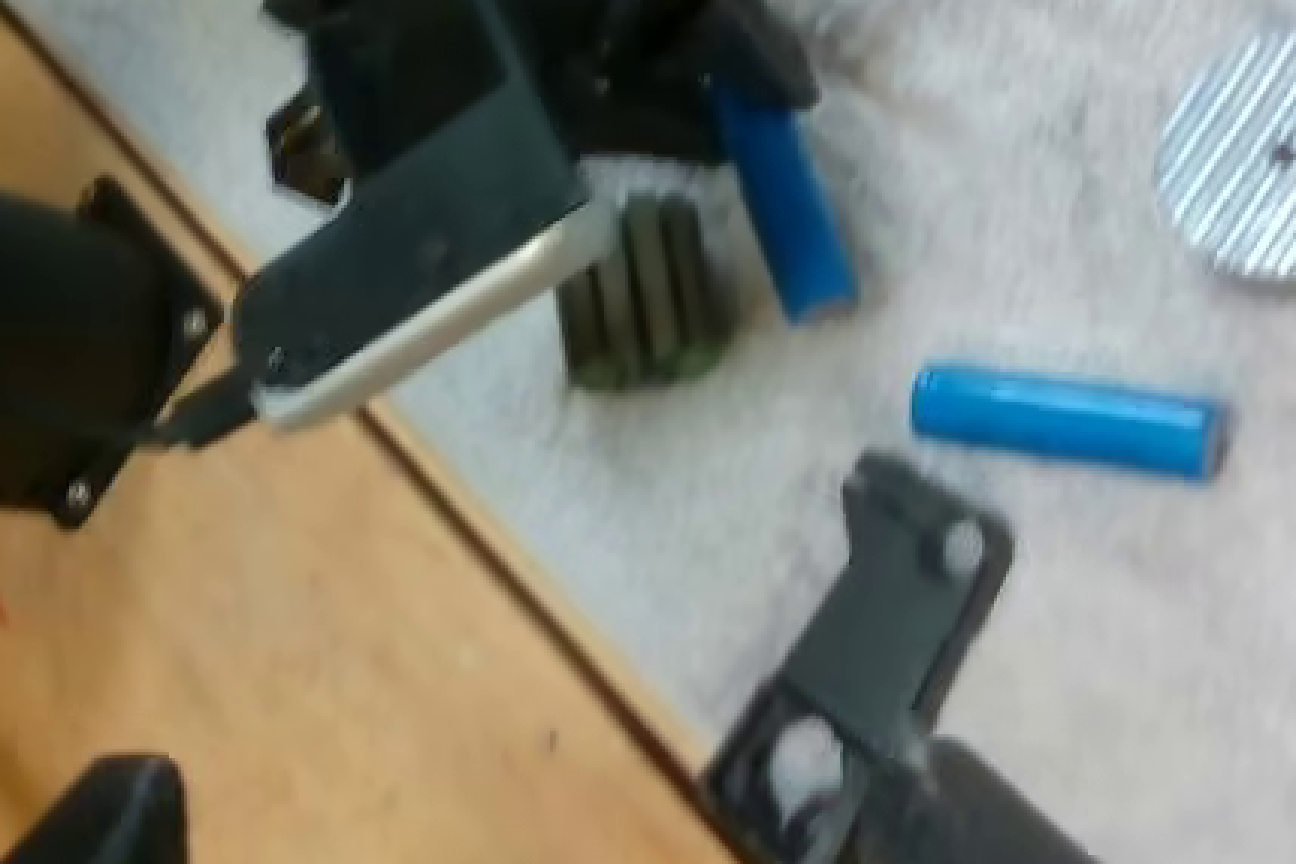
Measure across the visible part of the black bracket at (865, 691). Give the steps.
Real size: about 3.5 cm
Opposite edges: (789, 655), (930, 723)
Size in the image = sqrt((930 - 789)^2 + (723 - 655)^2) = 157 px
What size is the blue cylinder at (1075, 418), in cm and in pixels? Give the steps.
Real size: about 6.6 cm
Opposite edges: (912, 394), (1226, 442)
Size in the image = sqrt((1226 - 912)^2 + (442 - 394)^2) = 318 px
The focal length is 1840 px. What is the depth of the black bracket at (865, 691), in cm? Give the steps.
Depth = focal length * real size / size in the image = 1840 * 3.5 / 157 = 41.0 cm
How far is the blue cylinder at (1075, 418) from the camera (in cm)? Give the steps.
Depth = focal length * real size / size in the image = 1840 * 6.6 / 318 = 38.2 cm
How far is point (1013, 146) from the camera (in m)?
0.43
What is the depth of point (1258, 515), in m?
0.39
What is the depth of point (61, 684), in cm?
58.9
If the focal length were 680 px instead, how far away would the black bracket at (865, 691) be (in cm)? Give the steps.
Depth = focal length * real size / size in the image = 680 * 3.5 / 157 = 15.2 cm
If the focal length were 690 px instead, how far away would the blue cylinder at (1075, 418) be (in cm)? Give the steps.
Depth = focal length * real size / size in the image = 690 * 6.6 / 318 = 14.3 cm
